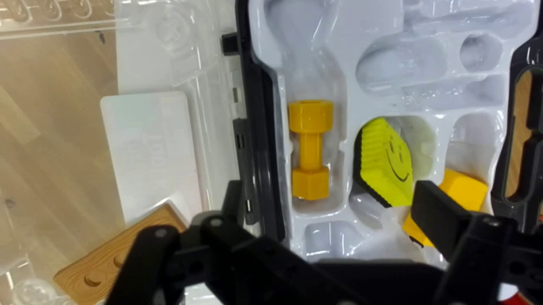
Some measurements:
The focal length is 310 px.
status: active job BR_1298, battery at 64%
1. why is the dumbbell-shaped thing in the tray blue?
it's not blue, it's yellow-orange
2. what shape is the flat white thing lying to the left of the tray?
a rectangle with rounded corners
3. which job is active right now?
the active job is BR_1298.
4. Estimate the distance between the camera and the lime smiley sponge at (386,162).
21.2 cm.
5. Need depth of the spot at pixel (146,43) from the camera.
23.0 cm.
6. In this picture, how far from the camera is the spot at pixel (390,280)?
8.9 cm.
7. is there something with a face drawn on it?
yes, a smiley face
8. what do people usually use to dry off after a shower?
a towel
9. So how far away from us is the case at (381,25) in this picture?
20.5 cm.
